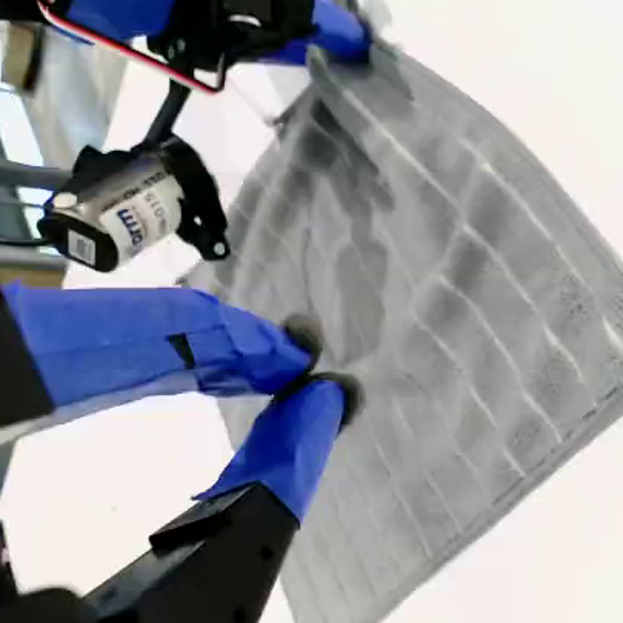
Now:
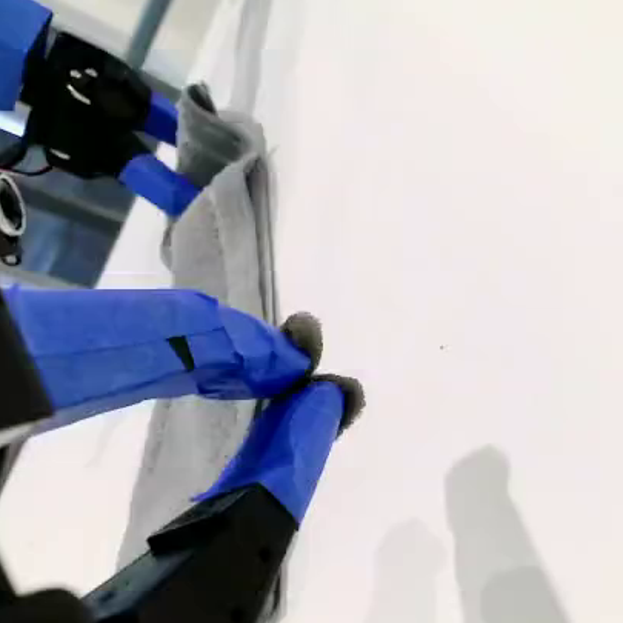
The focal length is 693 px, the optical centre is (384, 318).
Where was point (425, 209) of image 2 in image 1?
out of view
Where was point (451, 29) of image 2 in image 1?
[604, 14]
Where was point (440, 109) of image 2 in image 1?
[618, 90]
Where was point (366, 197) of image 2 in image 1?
[544, 166]
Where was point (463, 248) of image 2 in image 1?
out of view
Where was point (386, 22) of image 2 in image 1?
out of view
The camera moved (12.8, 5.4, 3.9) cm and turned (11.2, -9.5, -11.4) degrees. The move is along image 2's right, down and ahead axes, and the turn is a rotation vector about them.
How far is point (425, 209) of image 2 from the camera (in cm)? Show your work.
In image 1: out of view, so can't triangulate
Depth by eye ≈ 20.9 cm
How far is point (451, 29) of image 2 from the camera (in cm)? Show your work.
In image 1: (604, 14)
Lens distortion: small
With the camera's turn undone = (604, 14) rotated by (-11.2, 9.5, 11.4) degrees = (766, 208)
Disparity in x = 766 − 451 = 315 px
Pixels from centre = 766 − 384 = 382 px
Depth = (focal length × move right − pixels from centre × move ahead) ÷ disparity = (693 × 12.8 − 382 × 3.9) ÷ 315 = (8870.4 − 1489.8) ÷ 315 = 7380.6 ÷ 315 = 23.4 cm
